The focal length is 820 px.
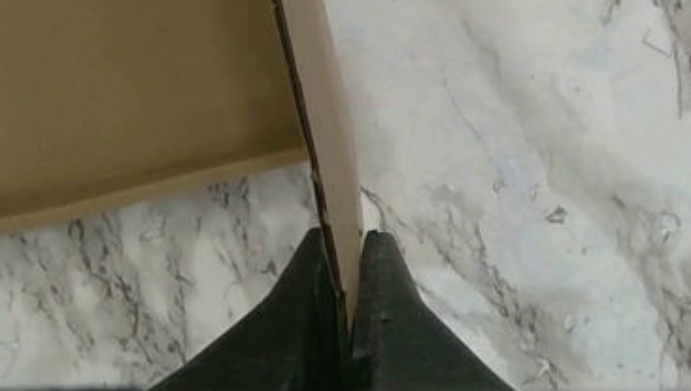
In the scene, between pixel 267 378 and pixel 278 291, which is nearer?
pixel 267 378

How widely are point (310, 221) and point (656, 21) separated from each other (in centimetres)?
14.8

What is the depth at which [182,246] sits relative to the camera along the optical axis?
0.951 ft

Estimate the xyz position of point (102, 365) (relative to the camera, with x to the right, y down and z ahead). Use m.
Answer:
(-0.084, 0.058, 0.292)

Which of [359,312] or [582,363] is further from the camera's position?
[582,363]

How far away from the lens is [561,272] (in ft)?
1.005

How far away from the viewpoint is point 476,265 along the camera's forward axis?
0.302m

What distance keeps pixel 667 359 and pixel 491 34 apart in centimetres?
14.3

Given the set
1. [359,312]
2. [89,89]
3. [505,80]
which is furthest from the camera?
[505,80]

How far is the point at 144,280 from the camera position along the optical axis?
0.290 meters

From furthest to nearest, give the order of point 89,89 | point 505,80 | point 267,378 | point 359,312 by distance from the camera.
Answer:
point 505,80
point 89,89
point 359,312
point 267,378

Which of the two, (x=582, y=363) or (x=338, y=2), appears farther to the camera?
(x=582, y=363)

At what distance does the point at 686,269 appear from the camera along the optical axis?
0.312 meters

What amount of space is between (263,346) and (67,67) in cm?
20.5

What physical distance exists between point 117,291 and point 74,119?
6.1cm

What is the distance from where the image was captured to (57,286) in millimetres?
287

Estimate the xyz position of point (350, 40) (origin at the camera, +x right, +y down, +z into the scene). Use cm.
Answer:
(0.2, -5.5, 28.6)

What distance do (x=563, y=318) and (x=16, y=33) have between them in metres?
0.217

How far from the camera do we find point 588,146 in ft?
0.987

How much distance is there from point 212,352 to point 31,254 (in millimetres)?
215

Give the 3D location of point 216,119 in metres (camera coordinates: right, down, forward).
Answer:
(-0.043, -0.026, 0.276)

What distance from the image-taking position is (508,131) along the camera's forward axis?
29.7cm

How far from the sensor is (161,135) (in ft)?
0.906
